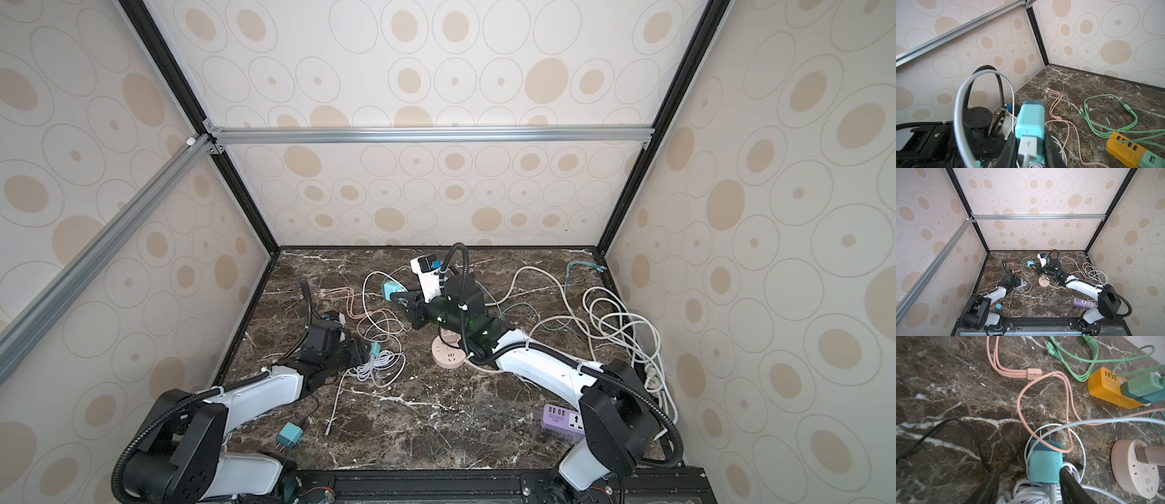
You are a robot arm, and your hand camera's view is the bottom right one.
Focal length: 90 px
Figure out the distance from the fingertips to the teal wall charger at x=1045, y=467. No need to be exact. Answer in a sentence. Right now, the teal wall charger at x=1045, y=467 is 3 centimeters from the gripper tips.
